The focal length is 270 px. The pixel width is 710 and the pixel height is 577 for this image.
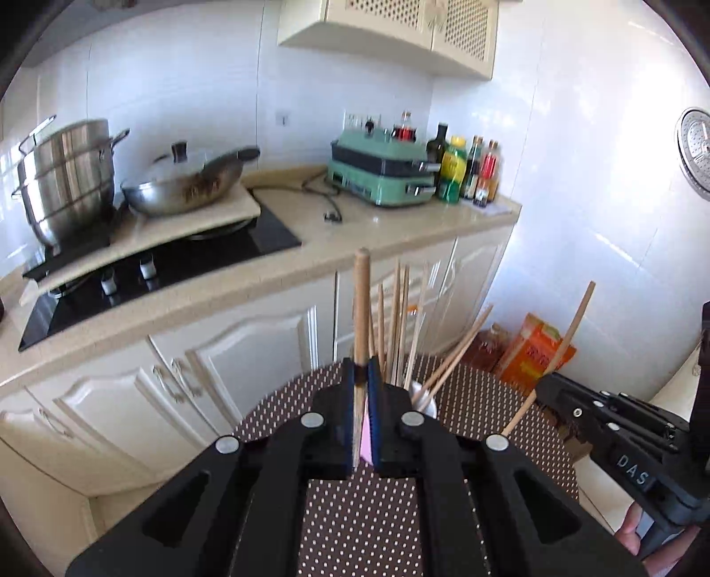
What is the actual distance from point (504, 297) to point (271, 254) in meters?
1.002

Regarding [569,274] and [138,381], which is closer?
[138,381]

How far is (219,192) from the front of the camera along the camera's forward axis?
49.3cm

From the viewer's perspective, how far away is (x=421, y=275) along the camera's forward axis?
752mm

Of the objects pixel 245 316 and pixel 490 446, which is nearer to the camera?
pixel 490 446

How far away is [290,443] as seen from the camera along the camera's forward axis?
0.068m

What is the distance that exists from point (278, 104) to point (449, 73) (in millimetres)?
732

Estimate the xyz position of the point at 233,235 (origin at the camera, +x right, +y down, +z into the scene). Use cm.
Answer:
(-28.3, -14.1, 57.0)

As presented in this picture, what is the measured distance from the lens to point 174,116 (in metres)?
0.561

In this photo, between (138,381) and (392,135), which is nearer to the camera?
(138,381)

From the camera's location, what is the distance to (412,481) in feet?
0.974

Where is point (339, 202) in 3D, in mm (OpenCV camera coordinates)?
(-53, -279, 770)

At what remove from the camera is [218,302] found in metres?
0.429

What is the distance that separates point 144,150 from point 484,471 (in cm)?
100.3

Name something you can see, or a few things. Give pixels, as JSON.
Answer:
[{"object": "pink cup", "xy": [368, 437]}]

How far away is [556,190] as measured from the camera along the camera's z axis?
0.737 metres

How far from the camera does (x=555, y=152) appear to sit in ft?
2.219

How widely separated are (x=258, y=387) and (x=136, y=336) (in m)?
0.354
